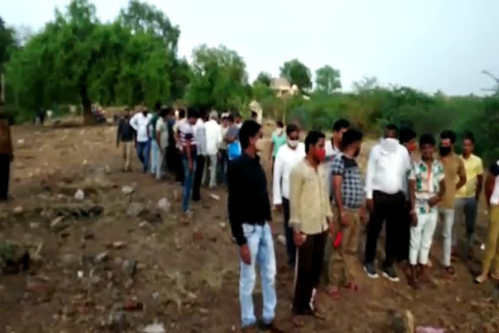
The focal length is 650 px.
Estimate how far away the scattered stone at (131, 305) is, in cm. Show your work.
Opposite edges: (122, 306), (143, 306)
Actual span ≈ 20.6 cm
Span in the image = 143 − 122 = 21 px
Distance from the camera = focal length × actual span ÷ span in the image = 650 × 20.6 ÷ 21 = 637.6 cm
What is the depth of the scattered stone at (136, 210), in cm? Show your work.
Opposite edges: (126, 209), (143, 209)
Actual span ≈ 27.3 cm
Span in the image = 143 − 126 = 17 px
Distance from the camera = focal length × actual span ÷ span in the image = 650 × 27.3 ÷ 17 = 1043.8 cm
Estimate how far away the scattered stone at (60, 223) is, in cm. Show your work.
Opposite edges: (49, 224), (69, 224)
Actual span ≈ 28.5 cm
Span in the image = 69 − 49 = 20 px
Distance from the camera = focal length × actual span ÷ span in the image = 650 × 28.5 ÷ 20 = 926.2 cm
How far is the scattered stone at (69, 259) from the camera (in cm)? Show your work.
Opposite edges: (60, 260), (79, 257)
Actual span ≈ 22.6 cm
Span in the image = √((79 − 60)² + (260 − 257)²) = 19 px
Distance from the camera = focal length × actual span ÷ span in the image = 650 × 22.6 ÷ 19 = 773.2 cm
